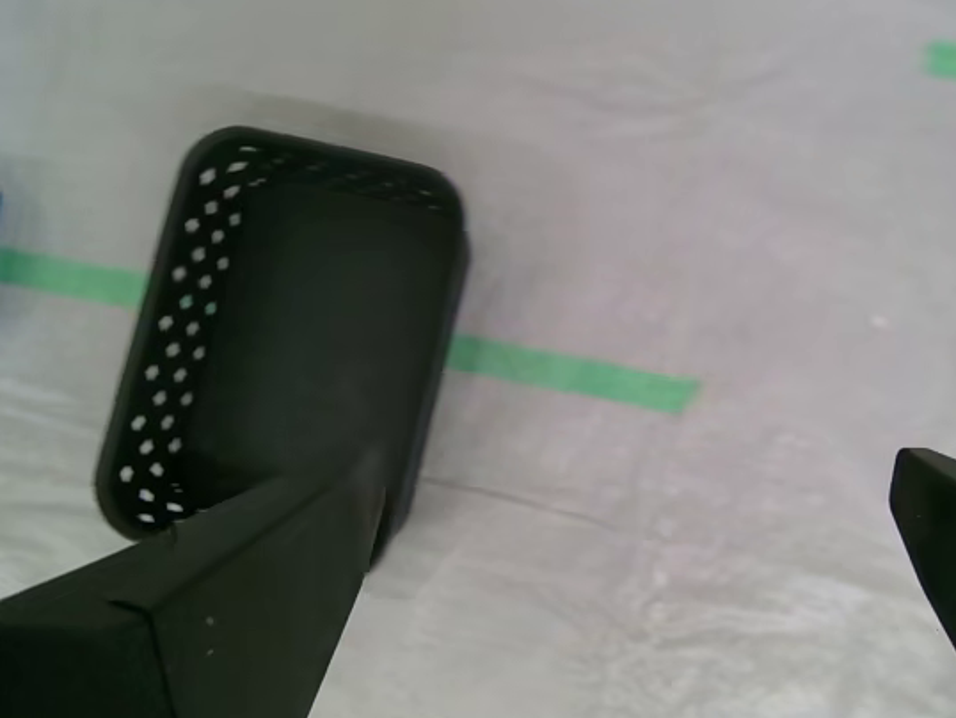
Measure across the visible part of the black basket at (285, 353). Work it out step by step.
Actual size: about 13.7 cm
Edges: (139, 319), (436, 389)
Apparent size = sqrt((436 - 139)^2 + (389 - 319)^2) = 305 px
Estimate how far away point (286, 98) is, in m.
0.37
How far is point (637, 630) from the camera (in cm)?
35.3
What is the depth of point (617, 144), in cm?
37.2
